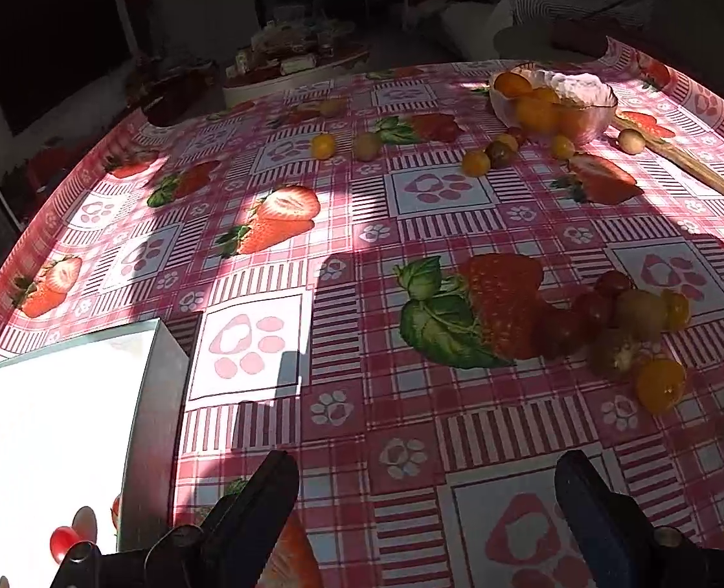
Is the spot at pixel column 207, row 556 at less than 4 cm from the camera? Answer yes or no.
no
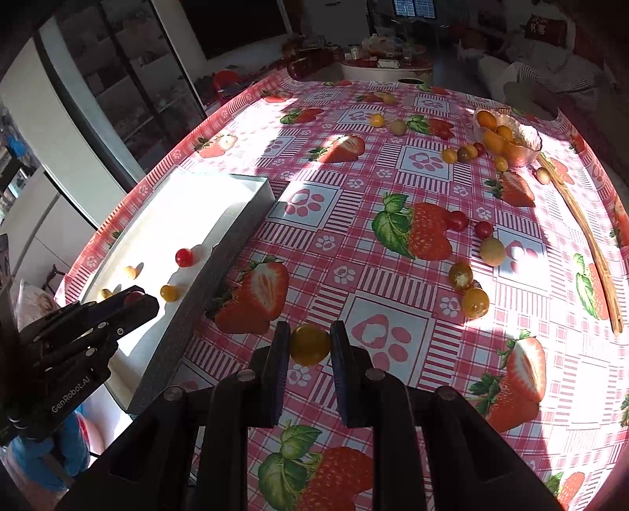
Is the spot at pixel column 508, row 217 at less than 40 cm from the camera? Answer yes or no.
yes
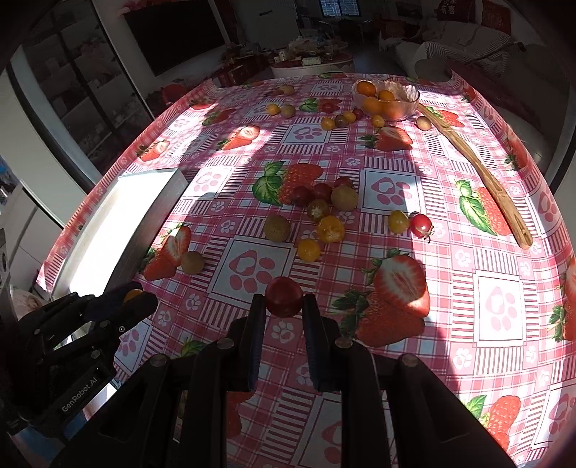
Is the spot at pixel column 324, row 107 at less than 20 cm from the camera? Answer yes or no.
no
